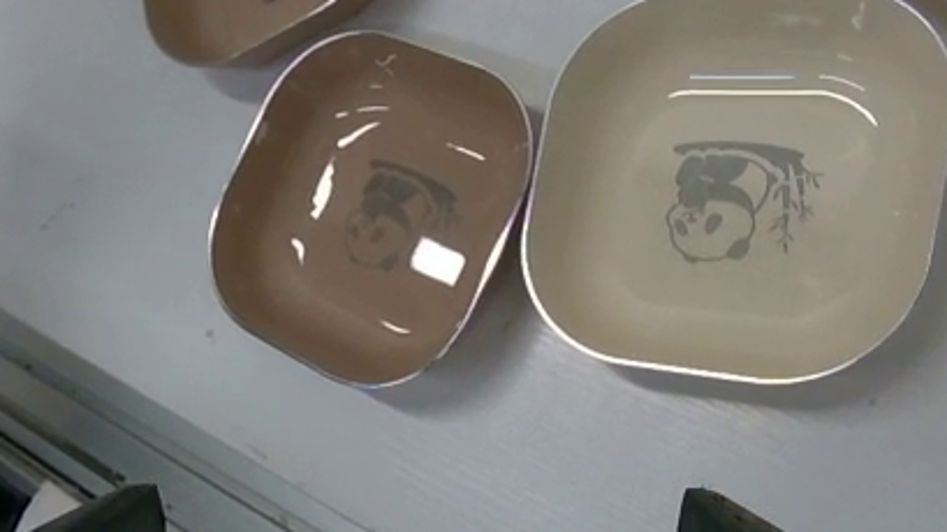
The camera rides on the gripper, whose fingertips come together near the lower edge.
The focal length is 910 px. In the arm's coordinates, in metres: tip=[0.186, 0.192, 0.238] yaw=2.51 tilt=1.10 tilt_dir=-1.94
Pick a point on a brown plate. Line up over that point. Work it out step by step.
Brown plate: pixel (376, 190)
Going straight down, the gripper lands at: (702, 529)
Error right in the image ≈ -0.141 m
Error up in the image ≈ 0.156 m
Image right, in the arm's axes = (cos(yaw), sin(yaw)) = (cos(2.51), sin(2.51)) = (-0.807, 0.590)
Image up, in the arm's axes = (-sin(yaw), cos(yaw)) = (-0.590, -0.807)
Move = error right · image right + error up · image up = -0.141 · (-0.807, 0.590) + 0.156 · (-0.590, -0.807) = (0.022, -0.209) m
Target = tip + move = (0.186, 0.192) + (0.022, -0.209) = (0.208, -0.017) m
Length of the move = √(0.022² + (-0.209)²) = 0.210 m
Lined up before moving (within 0.02 m)? 0.210 ≥ 0.02, so no
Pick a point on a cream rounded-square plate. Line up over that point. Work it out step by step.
Cream rounded-square plate: pixel (746, 146)
Going straight down, the gripper lands at: (702, 529)
Error right in the image ≈ 0.024 m
Error up in the image ≈ 0.148 m
Image right, in the arm's axes = (cos(yaw), sin(yaw)) = (cos(2.51), sin(2.51)) = (-0.807, 0.590)
Image up, in the arm's axes = (-sin(yaw), cos(yaw)) = (-0.590, -0.807)
Move = error right · image right + error up · image up = 0.024 · (-0.807, 0.590) + 0.148 · (-0.590, -0.807) = (-0.107, -0.105) m
Target = tip + move = (0.186, 0.192) + (-0.107, -0.105) = (0.079, 0.087) m
Length of the move = √((-0.107)² + (-0.105)²) = 0.150 m
Lined up before moving (within 0.02 m)? 0.150 ≥ 0.02, so no
